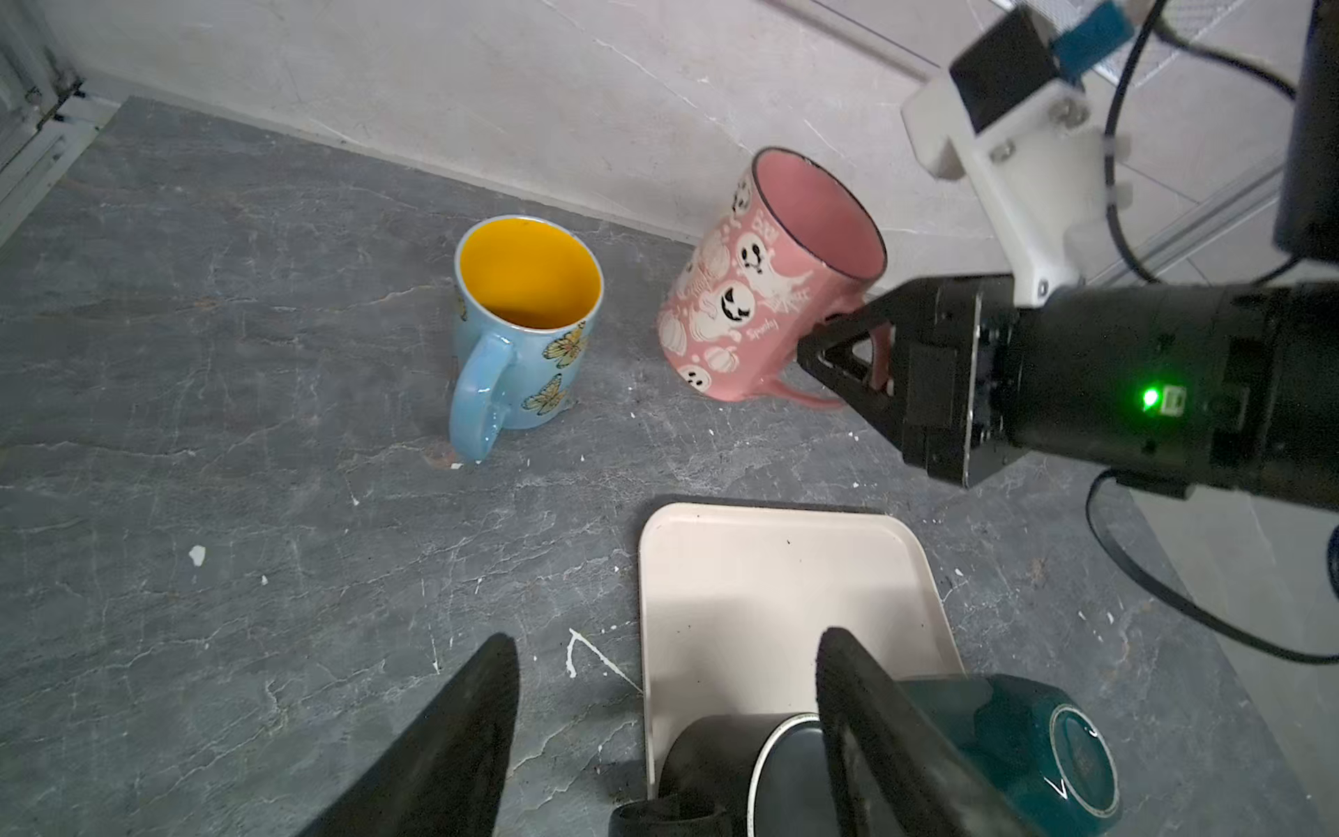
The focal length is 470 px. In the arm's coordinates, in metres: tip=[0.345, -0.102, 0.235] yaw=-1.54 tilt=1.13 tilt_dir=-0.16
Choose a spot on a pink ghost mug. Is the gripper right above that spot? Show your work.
Pink ghost mug: pixel (788, 263)
Going straight down, the gripper lands at: (520, 729)
Offset right in the picture ≈ 0.068 m
Offset up in the picture ≈ 0.162 m
Picture right, in the arm's axes = (cos(yaw), sin(yaw)) = (cos(-1.54), sin(-1.54)) = (0.031, -1.000)
Picture up, in the arm's axes = (-sin(yaw), cos(yaw)) = (1.000, 0.031)
Move = offset right × picture right + offset up × picture up = 0.068 × (0.031, -1.000) + 0.162 × (1.000, 0.031) = (0.164, -0.063) m
Goal = tip + move = (0.345, -0.102) + (0.164, -0.063) = (0.509, -0.165) m
Distance to move = √(0.164² + (-0.063)²) = 0.176 m
Lined up (within 0.02 m)? 0.176 ≥ 0.02, so no
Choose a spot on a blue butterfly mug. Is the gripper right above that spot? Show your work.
Blue butterfly mug: pixel (527, 271)
Going straight down, the gripper lands at: (520, 729)
Offset right in the picture ≈ -0.047 m
Offset up in the picture ≈ 0.237 m
Picture right, in the arm's axes = (cos(yaw), sin(yaw)) = (cos(-1.54), sin(-1.54)) = (0.031, -1.000)
Picture up, in the arm's axes = (-sin(yaw), cos(yaw)) = (1.000, 0.031)
Move = offset right × picture right + offset up × picture up = -0.047 × (0.031, -1.000) + 0.237 × (1.000, 0.031) = (0.236, 0.054) m
Goal = tip + move = (0.345, -0.102) + (0.236, 0.054) = (0.581, -0.048) m
Distance to move = √(0.236² + 0.054²) = 0.242 m
Lined up (within 0.02 m)? 0.242 ≥ 0.02, so no
